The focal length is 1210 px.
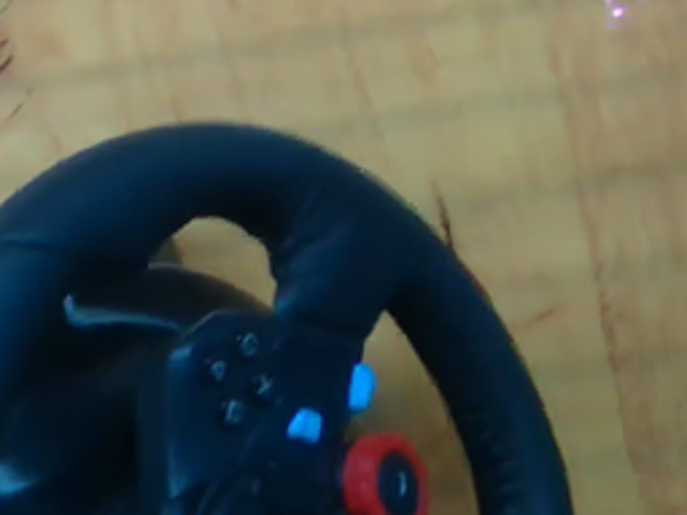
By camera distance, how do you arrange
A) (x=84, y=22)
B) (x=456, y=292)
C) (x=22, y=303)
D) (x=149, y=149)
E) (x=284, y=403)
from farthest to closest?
(x=84, y=22) → (x=456, y=292) → (x=284, y=403) → (x=149, y=149) → (x=22, y=303)

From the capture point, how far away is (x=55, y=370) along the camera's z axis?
1.188 ft

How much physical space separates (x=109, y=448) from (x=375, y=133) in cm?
20.6

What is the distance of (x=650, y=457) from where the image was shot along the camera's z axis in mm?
536

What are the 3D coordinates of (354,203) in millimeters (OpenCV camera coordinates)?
(3, -17, 378)

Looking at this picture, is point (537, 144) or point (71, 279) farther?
point (537, 144)

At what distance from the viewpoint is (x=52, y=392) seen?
14.22 inches

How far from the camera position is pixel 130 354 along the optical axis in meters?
0.37

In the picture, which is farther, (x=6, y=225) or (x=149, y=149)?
(x=149, y=149)

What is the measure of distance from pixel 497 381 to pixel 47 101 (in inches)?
8.69

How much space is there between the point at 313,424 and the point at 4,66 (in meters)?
0.23

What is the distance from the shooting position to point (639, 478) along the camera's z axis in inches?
21.10

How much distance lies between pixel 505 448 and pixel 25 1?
0.870 feet

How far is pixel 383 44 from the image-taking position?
1.694 ft

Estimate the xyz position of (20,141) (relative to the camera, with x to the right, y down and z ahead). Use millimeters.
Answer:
(-135, -49, 500)

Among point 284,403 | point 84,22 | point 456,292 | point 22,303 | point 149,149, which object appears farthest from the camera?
point 84,22

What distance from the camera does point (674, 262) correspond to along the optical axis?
1.752 feet

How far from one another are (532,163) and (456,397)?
0.14 m

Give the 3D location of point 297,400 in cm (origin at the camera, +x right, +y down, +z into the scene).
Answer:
(-1.4, 4.2, 36.2)

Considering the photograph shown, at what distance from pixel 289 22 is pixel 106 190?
0.694ft

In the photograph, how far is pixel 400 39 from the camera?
51.7 cm

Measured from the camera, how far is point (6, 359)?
0.29 m

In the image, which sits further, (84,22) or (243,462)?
(84,22)
